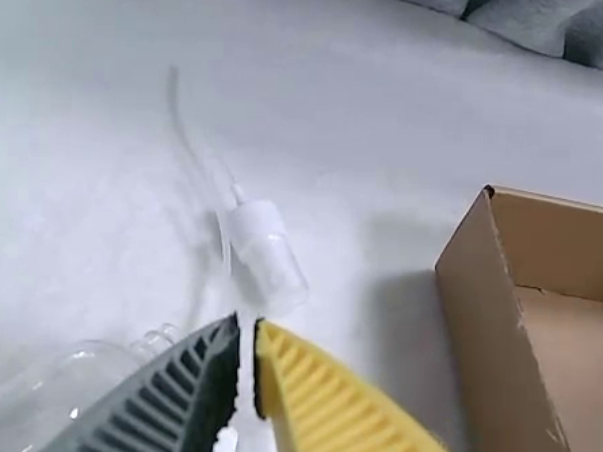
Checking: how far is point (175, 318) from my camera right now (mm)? Point (175, 318) lies at roughly 231 mm from the camera.
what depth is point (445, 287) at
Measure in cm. In this image, the depth of point (445, 287) is roughly 26.9 cm.
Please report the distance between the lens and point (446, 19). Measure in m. The range from the camera to point (446, 19) is 0.458 m.
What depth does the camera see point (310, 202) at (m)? In this image, the depth of point (310, 202) is roughly 0.292 m.
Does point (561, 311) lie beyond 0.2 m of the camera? yes
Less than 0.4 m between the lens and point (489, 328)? yes
